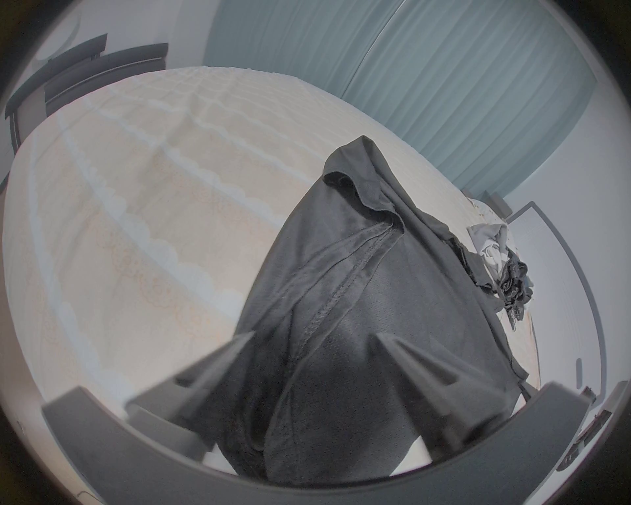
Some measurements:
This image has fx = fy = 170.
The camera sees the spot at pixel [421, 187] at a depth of 0.404 metres.
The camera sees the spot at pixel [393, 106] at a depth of 0.999 metres.
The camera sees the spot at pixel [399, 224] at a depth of 0.198 metres.
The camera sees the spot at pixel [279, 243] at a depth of 0.124 metres.
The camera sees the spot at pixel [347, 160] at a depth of 0.214 metres.
